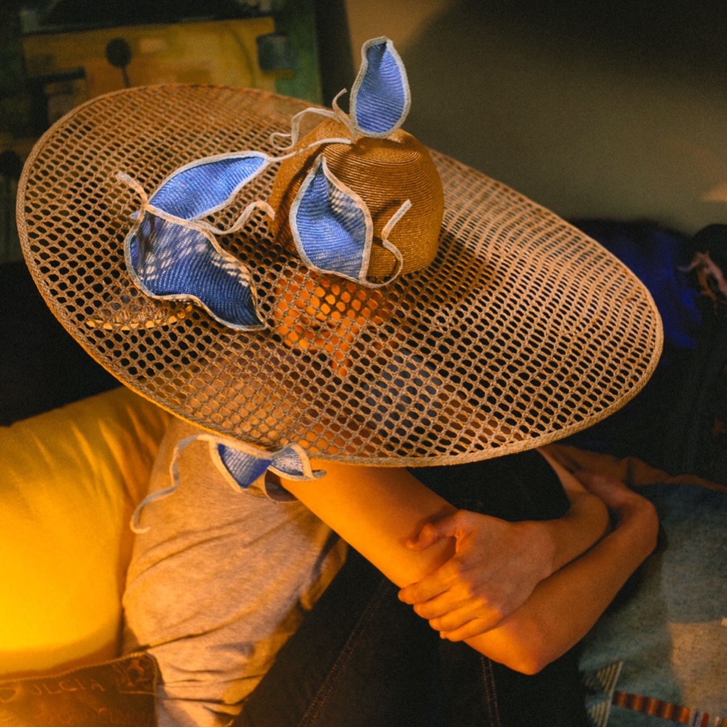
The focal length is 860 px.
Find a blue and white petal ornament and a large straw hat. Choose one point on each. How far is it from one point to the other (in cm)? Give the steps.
Blue and white petal ornament: at (337, 228), depth ≈ 92.2 cm
Large straw hat: at (336, 334), depth ≈ 95.5 cm
Difference in the image plane ≈ 11.4 cm
Depth difference = 95.5 − 92.2 = 3.3 cm
Straight-line distance = √(difference in the image plane² + depth difference²) = √(11.4² + 3.3²) = 11.9 cm
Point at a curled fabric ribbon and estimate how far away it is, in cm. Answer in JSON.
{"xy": [235, 467], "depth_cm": 89.7}
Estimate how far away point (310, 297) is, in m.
0.95
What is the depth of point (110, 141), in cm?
105.1
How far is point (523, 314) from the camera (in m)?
1.06
